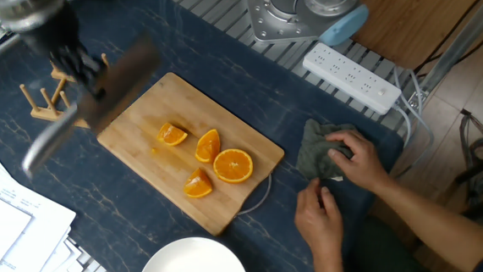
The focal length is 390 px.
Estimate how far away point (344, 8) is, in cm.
81.7
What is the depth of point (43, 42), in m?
0.486
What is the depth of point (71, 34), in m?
0.499
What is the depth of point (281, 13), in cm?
100.0
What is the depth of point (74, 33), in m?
0.503
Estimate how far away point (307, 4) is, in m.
0.851
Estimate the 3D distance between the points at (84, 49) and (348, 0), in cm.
55.9
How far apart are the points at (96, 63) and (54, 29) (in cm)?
6.6
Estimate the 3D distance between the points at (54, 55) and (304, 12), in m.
0.590
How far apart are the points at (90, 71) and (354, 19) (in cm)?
60.0
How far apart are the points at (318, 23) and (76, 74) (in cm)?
55.5
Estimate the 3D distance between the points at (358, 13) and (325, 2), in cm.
8.6
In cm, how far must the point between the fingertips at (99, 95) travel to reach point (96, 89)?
2.8
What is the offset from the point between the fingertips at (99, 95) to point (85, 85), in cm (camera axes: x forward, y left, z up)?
-4.3, 0.8, 1.1
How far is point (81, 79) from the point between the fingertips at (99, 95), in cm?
5.7
